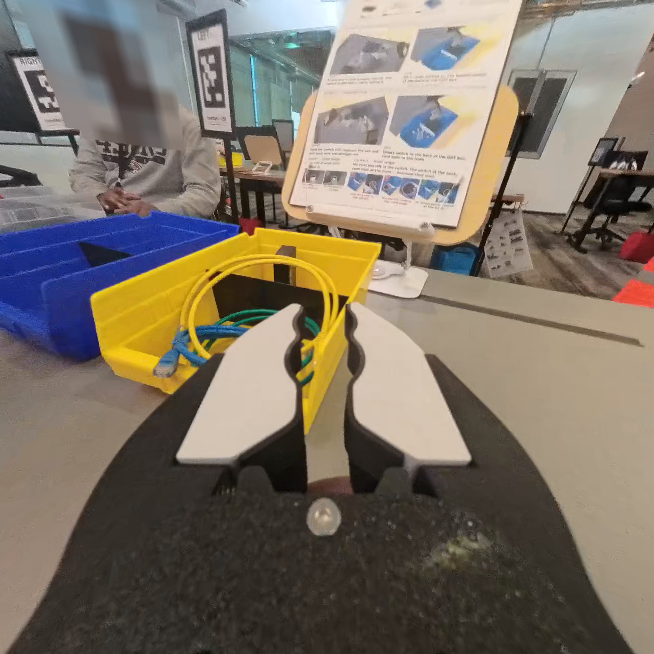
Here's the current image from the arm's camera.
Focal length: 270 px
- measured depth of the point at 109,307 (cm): 24.6
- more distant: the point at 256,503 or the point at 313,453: point at 313,453
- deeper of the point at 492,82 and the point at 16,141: point at 16,141
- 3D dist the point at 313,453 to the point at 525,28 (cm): 717.4
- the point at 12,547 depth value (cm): 16.9
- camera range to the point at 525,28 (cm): 439.9
